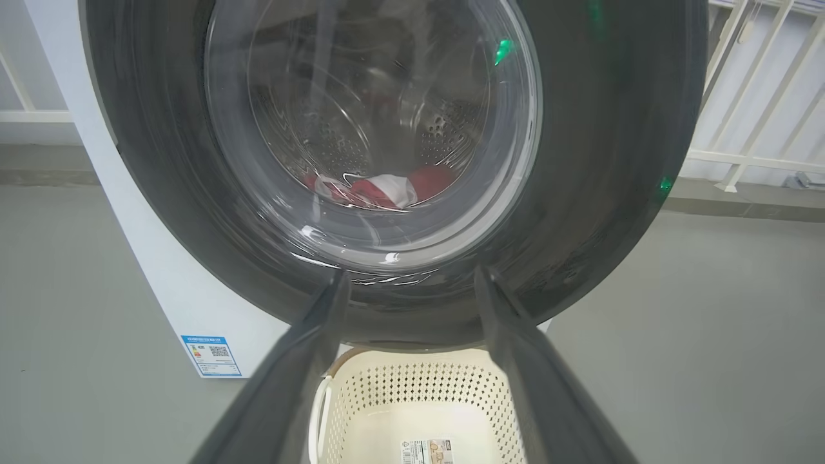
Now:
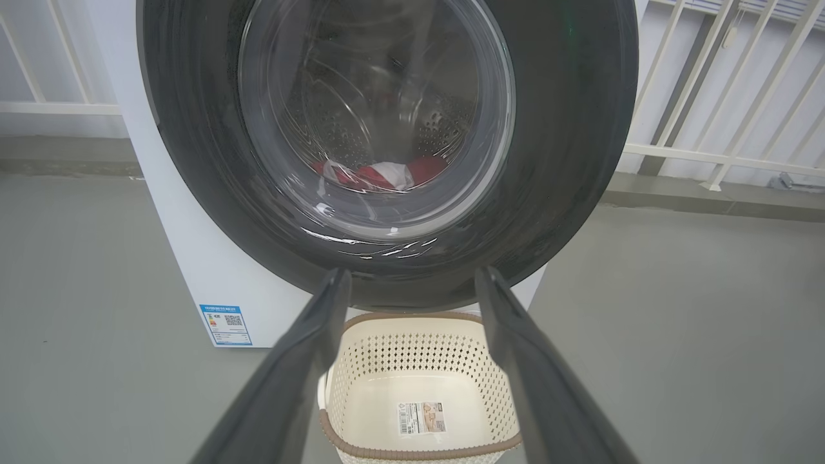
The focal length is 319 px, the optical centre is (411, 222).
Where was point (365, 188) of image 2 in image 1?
[362, 206]
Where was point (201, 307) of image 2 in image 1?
[183, 337]
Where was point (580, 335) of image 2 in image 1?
[598, 356]
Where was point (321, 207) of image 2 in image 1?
[307, 231]
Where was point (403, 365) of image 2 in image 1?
[407, 396]
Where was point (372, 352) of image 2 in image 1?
[373, 384]
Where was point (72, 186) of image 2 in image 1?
[60, 197]
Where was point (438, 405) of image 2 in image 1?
[446, 442]
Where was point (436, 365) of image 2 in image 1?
[443, 395]
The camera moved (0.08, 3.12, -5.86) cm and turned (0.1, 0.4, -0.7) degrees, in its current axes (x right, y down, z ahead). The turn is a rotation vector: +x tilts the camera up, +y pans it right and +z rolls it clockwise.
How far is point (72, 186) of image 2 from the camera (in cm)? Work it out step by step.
Same point in image 1: (60, 197)
Lens distortion: too large to triangulate
Estimated depth ≈ 111.9 cm
